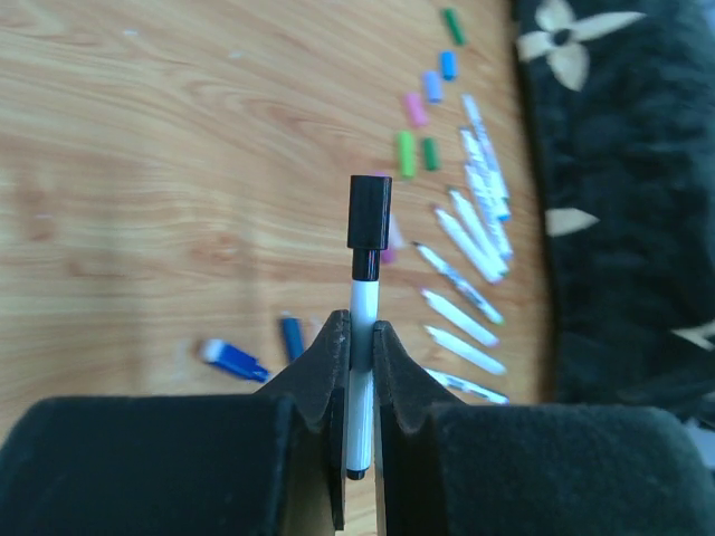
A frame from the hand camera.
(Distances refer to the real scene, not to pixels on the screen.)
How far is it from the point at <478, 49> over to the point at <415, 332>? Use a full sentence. A string stretched from the point at <478, 49> to the point at <415, 332> would measure 38.5 cm.
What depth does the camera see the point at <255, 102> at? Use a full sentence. The picture puts the point at <255, 102> at a depth of 29.3 cm.
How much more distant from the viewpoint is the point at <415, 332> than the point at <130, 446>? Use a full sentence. The point at <415, 332> sits deeper in the scene than the point at <130, 446>, by 32.1 cm.
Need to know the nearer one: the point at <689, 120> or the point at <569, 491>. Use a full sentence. Of the point at <689, 120> and the point at <569, 491>, the shallower in depth is the point at <569, 491>.
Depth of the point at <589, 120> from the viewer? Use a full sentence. Measured from the camera, the point at <589, 120> is 50.6 cm away.
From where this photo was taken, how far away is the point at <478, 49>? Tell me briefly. The point at <478, 49> sits 53.6 cm from the camera.
